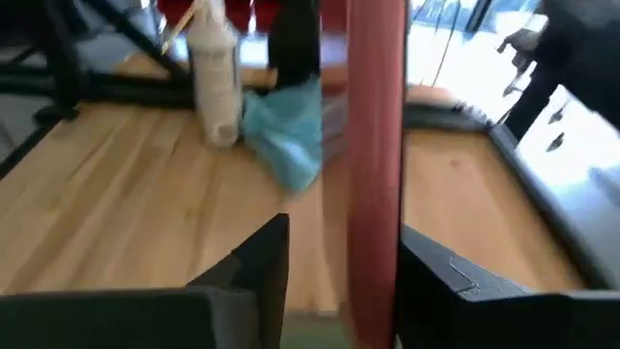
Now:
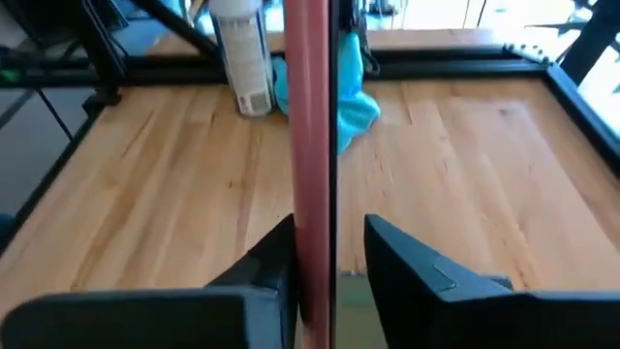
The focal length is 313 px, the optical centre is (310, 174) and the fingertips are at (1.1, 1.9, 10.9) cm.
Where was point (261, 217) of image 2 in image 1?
[214, 252]
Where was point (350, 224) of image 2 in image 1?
[304, 262]
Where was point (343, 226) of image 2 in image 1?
[298, 264]
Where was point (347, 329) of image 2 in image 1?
out of view
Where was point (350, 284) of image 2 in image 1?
[301, 325]
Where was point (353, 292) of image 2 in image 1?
[303, 333]
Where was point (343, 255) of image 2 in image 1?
[295, 293]
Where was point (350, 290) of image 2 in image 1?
[300, 331]
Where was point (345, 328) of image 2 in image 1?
out of view
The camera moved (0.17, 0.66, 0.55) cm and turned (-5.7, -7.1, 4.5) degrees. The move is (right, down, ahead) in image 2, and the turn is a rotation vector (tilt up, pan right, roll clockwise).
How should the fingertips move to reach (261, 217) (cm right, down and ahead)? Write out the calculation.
Same point in image 1: (214, 252)
Lens distortion: small
Without the rotation = (214, 252) rotated by (5.7, 7.1, -4.5) degrees = (261, 223)
Shift in y = 223 - 217 = 6 px, too small to triangulate
Depth ≈ 36.7 cm
Right of the camera = (x - centre x) × depth / focal length = (261 - 310) × 36.7 / 313 = -5.7 cm
Down from the camera = (y - centre y) × depth / focal length = (217 - 174) × 36.7 / 313 = 5.0 cm
From the fingertips = (right, down, depth) - fingertips = (-5.7, 5.0, 36.7) - (1.1, 1.9, 10.9) = (-6.8, 3.1, 25.8) cm
Is that point where the fingertips would close? no
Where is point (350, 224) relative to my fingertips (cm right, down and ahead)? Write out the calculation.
Same point in image 1: (304, 262)
Lens distortion: small
Without the rotation = (304, 262) rotated by (5.7, 7.1, -4.5) degrees = (348, 228)
Shift in y = 228 - 224 = 4 px, too small to triangulate
Depth ≈ 35.8 cm
Right of the camera = (x - centre x) × depth / focal length = (350 - 310) × 35.8 / 313 = 4.6 cm
Down from the camera = (y - centre y) × depth / focal length = (224 - 174) × 35.8 / 313 = 5.7 cm
From the fingertips = (right, down, depth) - fingertips = (4.6, 5.7, 35.8) - (1.1, 1.9, 10.9) = (3.5, 3.8, 24.9) cm
Is that point where the fingertips would close? no
